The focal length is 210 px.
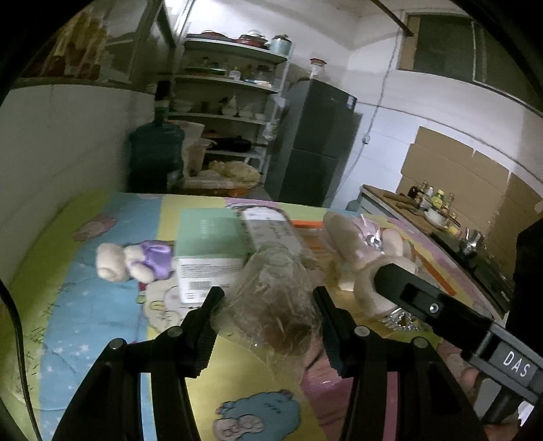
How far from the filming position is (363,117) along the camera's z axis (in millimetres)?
1782

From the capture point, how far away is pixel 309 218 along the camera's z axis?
0.441m

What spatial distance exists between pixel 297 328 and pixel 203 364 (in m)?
0.047

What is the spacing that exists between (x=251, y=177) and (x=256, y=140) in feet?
3.243

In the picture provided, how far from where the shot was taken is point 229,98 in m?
1.626

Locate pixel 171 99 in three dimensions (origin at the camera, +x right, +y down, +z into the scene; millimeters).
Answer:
(-846, -1188, 1353)

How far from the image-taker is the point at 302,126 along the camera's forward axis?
1.687 m

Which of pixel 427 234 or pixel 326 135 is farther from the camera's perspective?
pixel 326 135

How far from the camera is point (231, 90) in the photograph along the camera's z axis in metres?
1.633

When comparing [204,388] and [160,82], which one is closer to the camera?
[204,388]

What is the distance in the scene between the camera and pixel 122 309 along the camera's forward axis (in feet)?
0.543

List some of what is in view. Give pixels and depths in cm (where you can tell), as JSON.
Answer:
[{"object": "counter", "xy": [415, 222], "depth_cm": 92.3}, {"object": "purple dress", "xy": [157, 260], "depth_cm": 20.2}, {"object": "colourful play mat", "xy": [85, 305]}, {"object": "water jug", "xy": [156, 153]}, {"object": "fridge", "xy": [316, 146], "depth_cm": 185.5}]

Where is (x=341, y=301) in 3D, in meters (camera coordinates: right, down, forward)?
(0.091, 0.081, 0.245)

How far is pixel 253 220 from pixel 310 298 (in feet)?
0.554

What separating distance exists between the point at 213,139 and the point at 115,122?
53.01 inches

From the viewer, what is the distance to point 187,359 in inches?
2.51

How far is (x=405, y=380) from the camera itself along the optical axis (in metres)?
0.051

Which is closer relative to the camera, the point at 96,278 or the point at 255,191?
the point at 96,278
